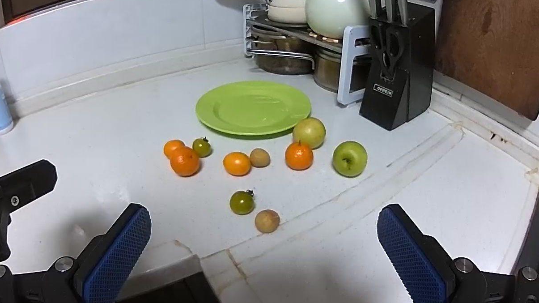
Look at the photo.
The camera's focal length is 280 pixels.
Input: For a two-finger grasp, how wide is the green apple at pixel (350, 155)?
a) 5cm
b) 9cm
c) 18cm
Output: a
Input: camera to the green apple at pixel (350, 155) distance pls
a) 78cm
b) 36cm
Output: b
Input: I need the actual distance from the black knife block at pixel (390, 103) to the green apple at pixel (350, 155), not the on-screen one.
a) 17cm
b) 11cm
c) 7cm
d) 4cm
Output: a
